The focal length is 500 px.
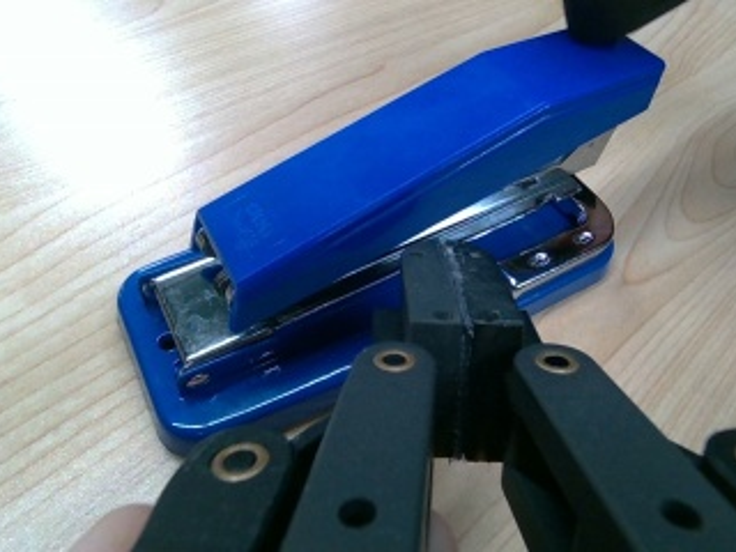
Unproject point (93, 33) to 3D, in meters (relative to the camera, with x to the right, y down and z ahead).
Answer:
(-0.108, -0.096, 0.200)

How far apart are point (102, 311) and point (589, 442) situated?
4.60 inches

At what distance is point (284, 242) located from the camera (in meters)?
0.085

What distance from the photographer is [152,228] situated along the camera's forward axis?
5.68 inches

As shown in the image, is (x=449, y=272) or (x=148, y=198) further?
(x=148, y=198)

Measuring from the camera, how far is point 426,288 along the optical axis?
84mm

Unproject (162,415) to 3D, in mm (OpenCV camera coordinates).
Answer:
(-42, 28, 102)

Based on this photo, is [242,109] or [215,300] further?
[242,109]

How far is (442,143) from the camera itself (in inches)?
3.85

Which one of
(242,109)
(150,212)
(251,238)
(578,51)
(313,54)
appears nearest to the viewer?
(251,238)

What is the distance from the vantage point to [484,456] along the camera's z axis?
0.256 ft

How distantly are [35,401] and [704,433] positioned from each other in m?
0.162

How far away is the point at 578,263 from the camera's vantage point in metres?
0.137

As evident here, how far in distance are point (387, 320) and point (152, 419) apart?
5.9cm

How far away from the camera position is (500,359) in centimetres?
7.4

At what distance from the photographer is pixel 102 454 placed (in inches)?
4.21

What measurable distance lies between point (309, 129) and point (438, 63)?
7.3 cm
